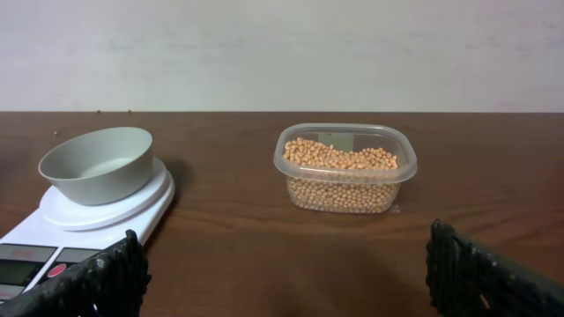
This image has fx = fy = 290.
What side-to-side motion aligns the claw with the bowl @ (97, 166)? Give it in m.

left by 0.243 meters

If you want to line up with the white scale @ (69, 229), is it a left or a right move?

left

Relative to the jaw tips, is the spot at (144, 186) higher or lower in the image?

higher

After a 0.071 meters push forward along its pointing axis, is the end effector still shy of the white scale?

yes

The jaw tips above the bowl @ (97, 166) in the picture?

no

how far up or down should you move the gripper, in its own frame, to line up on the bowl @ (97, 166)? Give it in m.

down by 0.097 meters

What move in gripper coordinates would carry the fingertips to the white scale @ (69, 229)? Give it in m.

left by 0.226 meters, down by 0.126 meters, forward by 0.170 meters

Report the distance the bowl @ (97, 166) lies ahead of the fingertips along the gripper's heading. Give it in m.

approx. 0.263 meters

